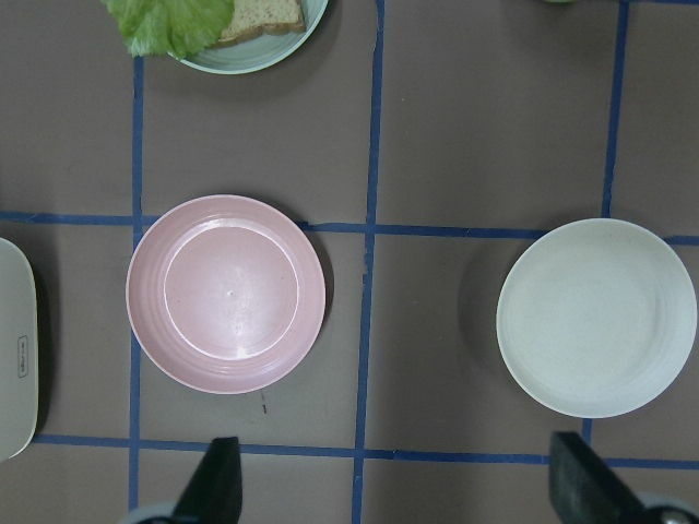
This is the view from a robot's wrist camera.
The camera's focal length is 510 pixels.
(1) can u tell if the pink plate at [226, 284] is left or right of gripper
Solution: left
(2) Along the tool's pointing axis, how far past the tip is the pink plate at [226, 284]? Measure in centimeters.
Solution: 37.0 centimeters
